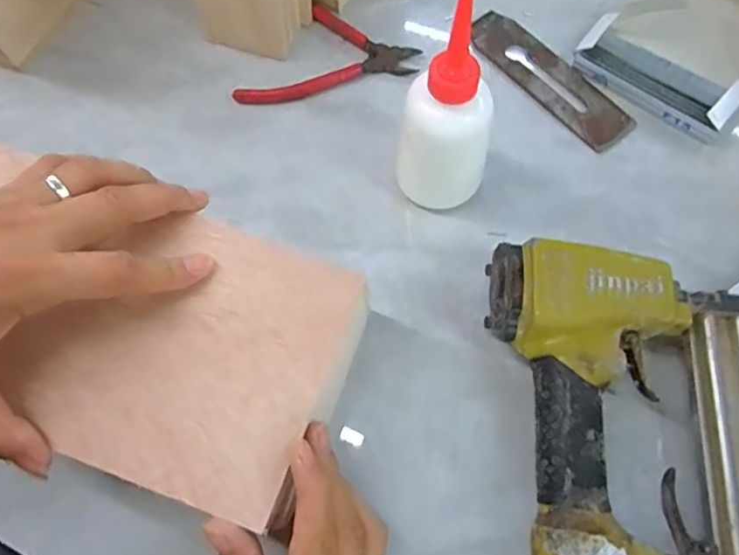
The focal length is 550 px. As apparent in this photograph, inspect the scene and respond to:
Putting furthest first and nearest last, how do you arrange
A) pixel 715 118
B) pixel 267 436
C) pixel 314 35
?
pixel 314 35 → pixel 715 118 → pixel 267 436

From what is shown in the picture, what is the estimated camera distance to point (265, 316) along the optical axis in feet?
0.97

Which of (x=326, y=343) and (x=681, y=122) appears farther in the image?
(x=681, y=122)

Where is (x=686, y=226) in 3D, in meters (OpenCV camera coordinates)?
(0.231, -0.037, 0.390)

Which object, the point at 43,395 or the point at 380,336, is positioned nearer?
the point at 43,395

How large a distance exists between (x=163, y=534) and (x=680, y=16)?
538mm

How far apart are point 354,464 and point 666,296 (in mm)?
212

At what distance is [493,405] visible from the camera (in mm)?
349

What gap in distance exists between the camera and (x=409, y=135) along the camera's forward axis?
34.2 centimetres

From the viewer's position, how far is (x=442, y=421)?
350 mm

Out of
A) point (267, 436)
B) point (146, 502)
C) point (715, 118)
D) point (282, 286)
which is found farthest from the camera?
point (715, 118)

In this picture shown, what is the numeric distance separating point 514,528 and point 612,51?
0.37 meters

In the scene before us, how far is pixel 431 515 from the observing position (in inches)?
12.97

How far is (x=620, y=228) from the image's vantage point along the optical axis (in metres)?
0.39

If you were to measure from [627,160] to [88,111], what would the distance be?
43.2 centimetres

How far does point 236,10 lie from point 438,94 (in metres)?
0.23

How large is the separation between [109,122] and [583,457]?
42.1 cm

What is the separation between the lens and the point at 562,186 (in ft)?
1.33

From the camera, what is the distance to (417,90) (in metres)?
0.33

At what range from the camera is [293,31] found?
0.47m

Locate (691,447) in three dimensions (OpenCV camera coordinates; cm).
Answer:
(19.6, 10.3, 33.0)

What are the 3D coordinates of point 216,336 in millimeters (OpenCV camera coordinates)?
(-81, 31, 294)

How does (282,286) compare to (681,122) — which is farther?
(681,122)
